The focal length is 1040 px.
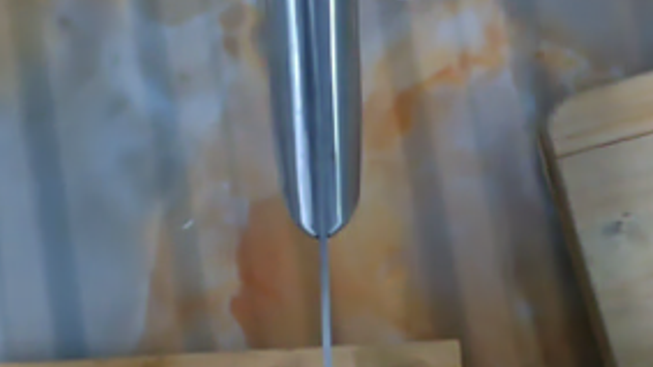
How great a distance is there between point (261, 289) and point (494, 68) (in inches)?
4.09

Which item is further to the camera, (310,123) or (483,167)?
(483,167)

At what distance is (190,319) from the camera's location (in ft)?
1.092

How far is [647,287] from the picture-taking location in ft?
1.005

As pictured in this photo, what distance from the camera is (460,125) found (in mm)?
335

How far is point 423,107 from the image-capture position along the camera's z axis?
337 mm

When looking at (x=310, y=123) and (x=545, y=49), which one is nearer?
(x=310, y=123)

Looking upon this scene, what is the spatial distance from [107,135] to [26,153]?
1.07 inches

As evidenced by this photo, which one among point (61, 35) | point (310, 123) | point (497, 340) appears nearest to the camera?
point (310, 123)

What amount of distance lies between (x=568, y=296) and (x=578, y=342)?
0.048 feet

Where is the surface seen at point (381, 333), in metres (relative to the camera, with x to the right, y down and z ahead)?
(0.018, 0.047, 0.328)

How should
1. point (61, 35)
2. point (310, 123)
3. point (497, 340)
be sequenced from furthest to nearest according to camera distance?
1. point (61, 35)
2. point (497, 340)
3. point (310, 123)

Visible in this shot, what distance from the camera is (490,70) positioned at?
33.7 cm

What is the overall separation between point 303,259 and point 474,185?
2.35 inches

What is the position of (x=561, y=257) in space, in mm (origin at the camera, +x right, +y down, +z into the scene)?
(74, 23, 328)

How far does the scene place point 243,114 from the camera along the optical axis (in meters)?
0.340

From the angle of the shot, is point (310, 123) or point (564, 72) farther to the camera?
point (564, 72)

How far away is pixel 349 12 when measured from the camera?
0.560ft

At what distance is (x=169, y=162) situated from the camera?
1.115 ft

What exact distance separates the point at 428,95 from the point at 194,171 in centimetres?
8.0

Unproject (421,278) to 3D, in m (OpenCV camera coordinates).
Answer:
(0.030, 0.030, 0.330)

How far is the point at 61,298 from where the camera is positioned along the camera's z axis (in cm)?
33.7
